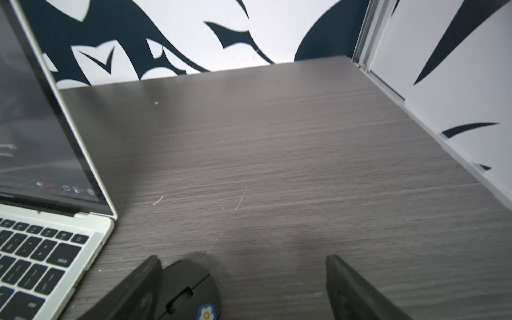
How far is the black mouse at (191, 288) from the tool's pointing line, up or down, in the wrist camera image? Down by 0.056 meters
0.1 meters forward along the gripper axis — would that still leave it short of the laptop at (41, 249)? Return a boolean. False
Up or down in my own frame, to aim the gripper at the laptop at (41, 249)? Down
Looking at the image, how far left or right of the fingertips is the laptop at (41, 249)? Left by 0.193 meters
